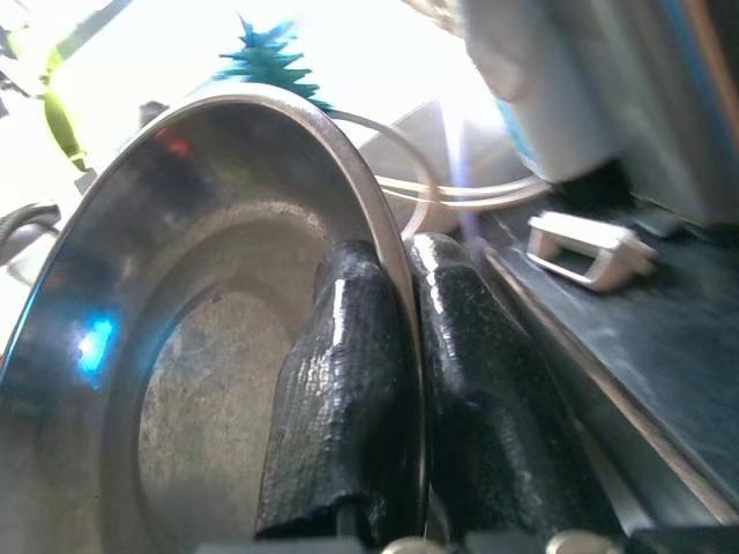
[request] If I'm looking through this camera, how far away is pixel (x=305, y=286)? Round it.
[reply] It's roughly 15 centimetres from the lens.
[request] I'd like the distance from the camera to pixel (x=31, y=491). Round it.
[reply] Maybe 17 centimetres.
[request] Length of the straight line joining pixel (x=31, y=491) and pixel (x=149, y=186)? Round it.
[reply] ~12 centimetres
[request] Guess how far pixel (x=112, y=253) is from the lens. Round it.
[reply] Looks like 19 centimetres.
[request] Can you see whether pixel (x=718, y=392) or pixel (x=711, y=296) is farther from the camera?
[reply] pixel (x=711, y=296)
